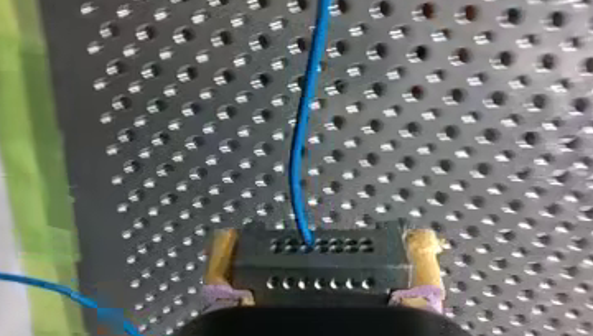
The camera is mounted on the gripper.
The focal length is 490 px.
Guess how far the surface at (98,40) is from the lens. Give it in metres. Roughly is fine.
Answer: About 0.27 metres.
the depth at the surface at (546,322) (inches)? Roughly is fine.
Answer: About 12 inches.
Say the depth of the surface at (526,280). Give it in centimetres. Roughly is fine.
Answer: About 29 centimetres.
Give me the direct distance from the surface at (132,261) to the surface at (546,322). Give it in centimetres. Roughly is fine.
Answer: About 27 centimetres.
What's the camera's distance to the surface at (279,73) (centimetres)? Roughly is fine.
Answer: About 26 centimetres.
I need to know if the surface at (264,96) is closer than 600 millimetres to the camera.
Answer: Yes.
